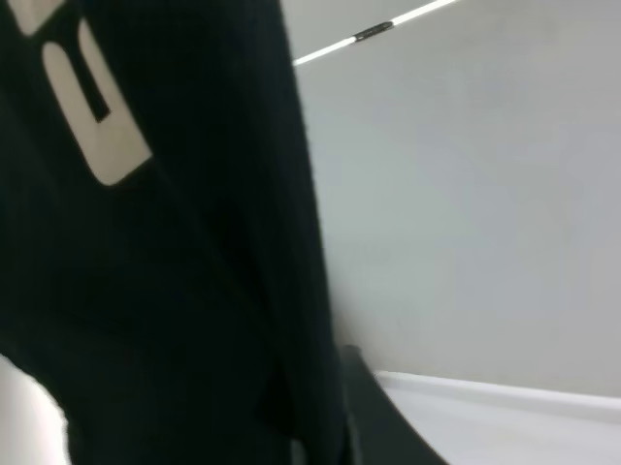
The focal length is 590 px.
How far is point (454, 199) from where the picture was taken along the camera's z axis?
1.859 feet

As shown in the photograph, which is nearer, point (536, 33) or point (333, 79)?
point (536, 33)

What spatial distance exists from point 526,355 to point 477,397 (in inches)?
3.37

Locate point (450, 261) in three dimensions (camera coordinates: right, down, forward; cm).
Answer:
(14.1, 2.9, 60.6)

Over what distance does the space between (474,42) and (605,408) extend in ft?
1.171

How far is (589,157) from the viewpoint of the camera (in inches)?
18.46

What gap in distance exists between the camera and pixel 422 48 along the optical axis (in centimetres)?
51.1

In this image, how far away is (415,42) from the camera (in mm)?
513

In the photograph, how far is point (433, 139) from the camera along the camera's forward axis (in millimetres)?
549

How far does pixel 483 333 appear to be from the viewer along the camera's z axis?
62.6cm

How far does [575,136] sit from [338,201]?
0.266m

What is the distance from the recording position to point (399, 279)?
661 millimetres

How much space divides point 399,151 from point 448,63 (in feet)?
0.336

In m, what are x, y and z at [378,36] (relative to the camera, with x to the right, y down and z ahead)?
(0.059, -0.177, 0.532)

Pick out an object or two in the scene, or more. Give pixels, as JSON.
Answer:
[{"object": "bright strip", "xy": [419, 13]}]

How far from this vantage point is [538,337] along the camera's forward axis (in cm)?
58.6

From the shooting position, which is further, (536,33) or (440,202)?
(440,202)
